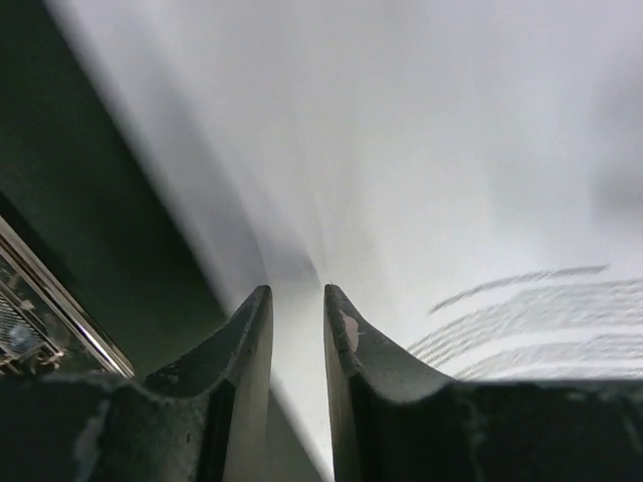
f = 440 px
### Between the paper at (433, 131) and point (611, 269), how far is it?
11.6 centimeters

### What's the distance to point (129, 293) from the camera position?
13.6 centimeters

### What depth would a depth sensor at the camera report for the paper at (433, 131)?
15.1 centimeters

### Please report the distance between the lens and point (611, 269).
20.0 centimeters

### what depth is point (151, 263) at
13.5 centimeters

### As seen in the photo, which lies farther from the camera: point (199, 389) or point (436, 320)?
Point (436, 320)

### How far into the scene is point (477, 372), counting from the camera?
20.4 centimeters

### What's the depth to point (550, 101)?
15.9 centimeters

